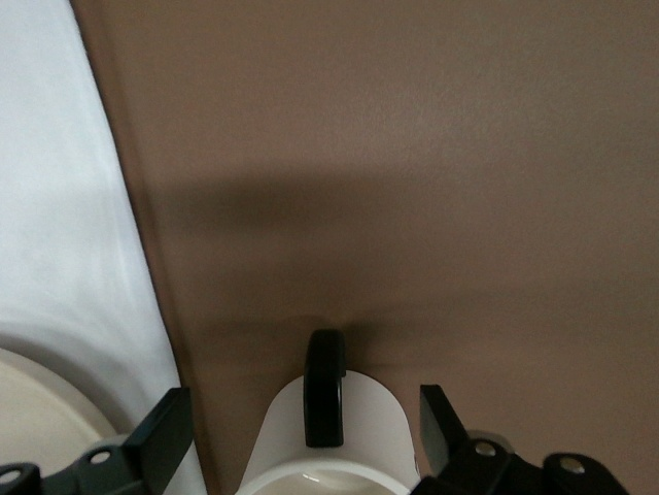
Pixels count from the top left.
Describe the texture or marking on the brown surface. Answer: The brown surface is plain and mostly smooth, with soft dark shadows across it.
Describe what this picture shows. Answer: A white mug with a black handle sits between the black fingers of a gripper on a brown surface, with a white area and part of a pale round object to the left.
Which is farther away in this picture, the mug near (359, 434) or the spot at pixel (369, 253)? Answer: The spot at pixel (369, 253).
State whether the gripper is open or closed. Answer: It is open.
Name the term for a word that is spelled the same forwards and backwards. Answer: Such a word is called a palindrome.
